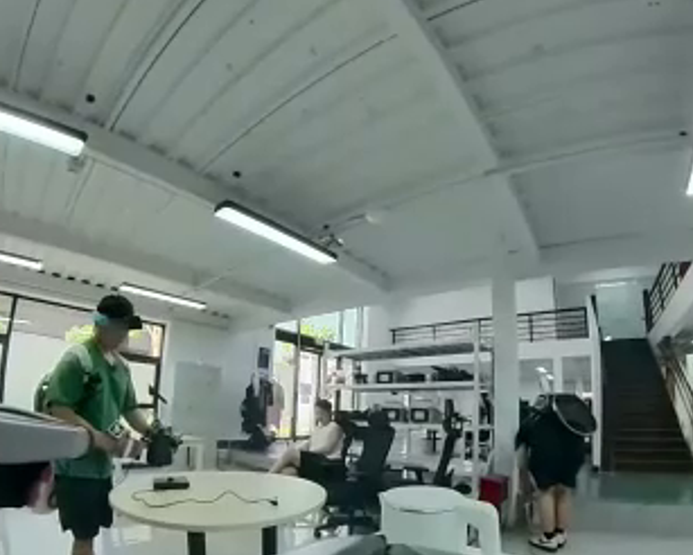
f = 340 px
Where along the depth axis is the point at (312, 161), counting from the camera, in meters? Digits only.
2.475

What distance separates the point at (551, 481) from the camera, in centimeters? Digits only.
195.0

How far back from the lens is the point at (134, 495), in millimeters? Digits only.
1084

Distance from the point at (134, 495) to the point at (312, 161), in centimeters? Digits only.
223.7

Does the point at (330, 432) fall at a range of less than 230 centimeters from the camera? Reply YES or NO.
NO.

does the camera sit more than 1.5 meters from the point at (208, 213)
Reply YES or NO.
YES.

